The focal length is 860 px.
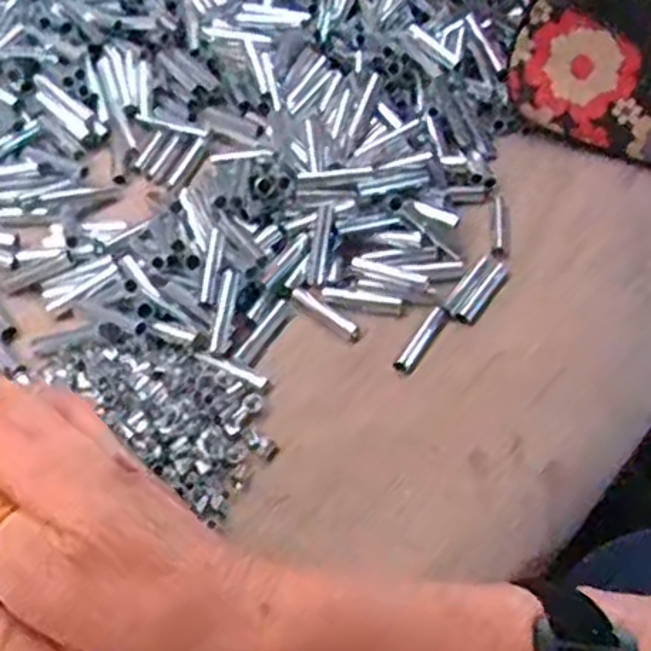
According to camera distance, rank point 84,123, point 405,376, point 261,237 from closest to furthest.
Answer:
1. point 405,376
2. point 261,237
3. point 84,123

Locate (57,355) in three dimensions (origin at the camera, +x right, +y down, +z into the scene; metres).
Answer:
(-0.141, 0.016, 0.462)

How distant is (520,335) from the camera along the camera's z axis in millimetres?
460

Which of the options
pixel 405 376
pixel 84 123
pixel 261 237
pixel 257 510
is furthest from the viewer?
pixel 84 123

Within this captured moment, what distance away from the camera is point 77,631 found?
0.27 metres

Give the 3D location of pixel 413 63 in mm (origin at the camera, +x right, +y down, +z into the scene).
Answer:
(59, -173, 567)

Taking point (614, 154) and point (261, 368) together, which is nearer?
point (261, 368)

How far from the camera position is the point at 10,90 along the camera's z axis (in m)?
0.57

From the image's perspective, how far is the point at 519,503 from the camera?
1.324 feet

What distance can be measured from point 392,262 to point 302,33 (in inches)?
7.30

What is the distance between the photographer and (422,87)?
1.862 feet

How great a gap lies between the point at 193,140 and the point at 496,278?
22.6cm

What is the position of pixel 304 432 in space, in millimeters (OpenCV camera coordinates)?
(-10, 54, 438)

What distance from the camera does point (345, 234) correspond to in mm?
499

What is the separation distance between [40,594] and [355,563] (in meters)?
0.16

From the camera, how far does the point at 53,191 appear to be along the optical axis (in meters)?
0.54

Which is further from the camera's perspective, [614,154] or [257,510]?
[614,154]

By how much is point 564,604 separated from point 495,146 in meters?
0.34

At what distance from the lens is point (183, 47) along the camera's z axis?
0.60 m

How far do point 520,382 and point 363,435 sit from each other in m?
0.09

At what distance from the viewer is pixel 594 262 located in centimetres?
48.8

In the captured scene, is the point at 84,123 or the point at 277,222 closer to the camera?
the point at 277,222

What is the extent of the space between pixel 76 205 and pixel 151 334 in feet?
0.38
